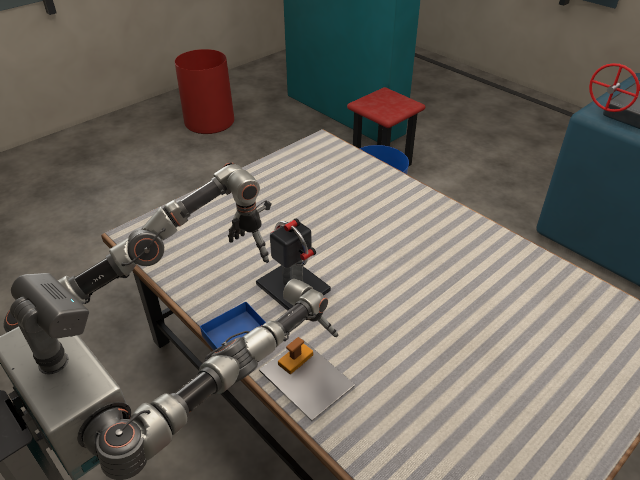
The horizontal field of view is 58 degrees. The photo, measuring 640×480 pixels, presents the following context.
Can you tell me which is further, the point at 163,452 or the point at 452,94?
the point at 452,94

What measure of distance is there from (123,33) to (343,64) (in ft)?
6.640

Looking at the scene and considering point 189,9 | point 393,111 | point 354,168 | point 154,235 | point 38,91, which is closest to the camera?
point 154,235

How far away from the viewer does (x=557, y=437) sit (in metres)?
1.980

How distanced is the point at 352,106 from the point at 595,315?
2560 mm

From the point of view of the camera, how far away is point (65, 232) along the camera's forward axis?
4.118 meters

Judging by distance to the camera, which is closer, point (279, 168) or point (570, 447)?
point (570, 447)

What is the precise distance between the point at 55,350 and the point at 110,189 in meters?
3.396

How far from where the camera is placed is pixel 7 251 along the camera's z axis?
156.14 inches

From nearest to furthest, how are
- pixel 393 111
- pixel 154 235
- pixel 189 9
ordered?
1. pixel 154 235
2. pixel 393 111
3. pixel 189 9

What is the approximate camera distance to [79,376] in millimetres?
1362

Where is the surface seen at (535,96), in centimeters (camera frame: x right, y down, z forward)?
(212.4, -141.5, 567.3)

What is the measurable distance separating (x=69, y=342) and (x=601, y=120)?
124.39 inches

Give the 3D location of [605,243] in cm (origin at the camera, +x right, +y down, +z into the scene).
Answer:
(182.9, 2.2, 368.7)

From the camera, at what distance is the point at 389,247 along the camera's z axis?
8.959ft

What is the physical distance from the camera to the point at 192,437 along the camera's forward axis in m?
2.894

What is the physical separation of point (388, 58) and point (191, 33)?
2.233 m

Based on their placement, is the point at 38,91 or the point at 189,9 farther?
the point at 189,9

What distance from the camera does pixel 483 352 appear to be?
225.7 centimetres

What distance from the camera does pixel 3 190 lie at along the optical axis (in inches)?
177.60

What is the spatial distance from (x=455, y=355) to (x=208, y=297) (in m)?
1.059

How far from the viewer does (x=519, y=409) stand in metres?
2.063

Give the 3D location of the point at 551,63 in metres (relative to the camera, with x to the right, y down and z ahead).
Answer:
(2.222, -1.694, 5.525)
